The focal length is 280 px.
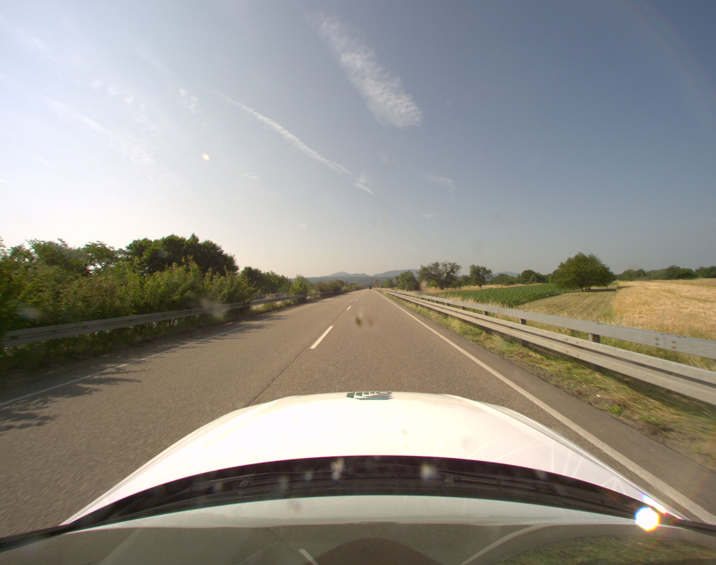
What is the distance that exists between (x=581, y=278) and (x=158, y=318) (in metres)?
74.8

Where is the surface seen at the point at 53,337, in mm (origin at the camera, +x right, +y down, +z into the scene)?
(-6644, 1203, 6288)

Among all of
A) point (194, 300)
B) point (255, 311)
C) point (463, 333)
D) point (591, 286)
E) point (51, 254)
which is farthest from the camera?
point (591, 286)

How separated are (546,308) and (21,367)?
3296 cm

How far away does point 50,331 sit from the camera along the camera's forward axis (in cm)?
631

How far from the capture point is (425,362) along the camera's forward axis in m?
5.49

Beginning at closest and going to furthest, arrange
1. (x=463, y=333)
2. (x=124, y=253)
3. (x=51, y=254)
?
(x=463, y=333) < (x=51, y=254) < (x=124, y=253)

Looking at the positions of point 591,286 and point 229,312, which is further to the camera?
point 591,286

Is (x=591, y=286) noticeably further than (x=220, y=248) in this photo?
Yes

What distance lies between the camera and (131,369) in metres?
5.62

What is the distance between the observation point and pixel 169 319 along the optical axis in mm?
9945

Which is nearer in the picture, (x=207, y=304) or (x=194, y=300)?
(x=194, y=300)

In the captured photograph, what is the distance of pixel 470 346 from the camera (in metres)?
6.90

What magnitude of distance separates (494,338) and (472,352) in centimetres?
151

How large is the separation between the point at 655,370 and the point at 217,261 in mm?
50073

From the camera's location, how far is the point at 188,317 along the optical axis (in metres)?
11.1

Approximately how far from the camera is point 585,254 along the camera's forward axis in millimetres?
68003

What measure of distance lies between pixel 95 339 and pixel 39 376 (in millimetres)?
2123

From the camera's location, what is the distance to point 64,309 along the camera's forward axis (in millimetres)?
6726

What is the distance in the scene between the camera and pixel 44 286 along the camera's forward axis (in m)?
6.47

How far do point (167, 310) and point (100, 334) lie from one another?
214 cm

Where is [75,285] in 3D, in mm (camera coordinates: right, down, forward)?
(-6867, 84, 7017)

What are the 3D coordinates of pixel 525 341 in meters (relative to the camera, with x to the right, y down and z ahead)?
(3.80, 1.33, 6.21)
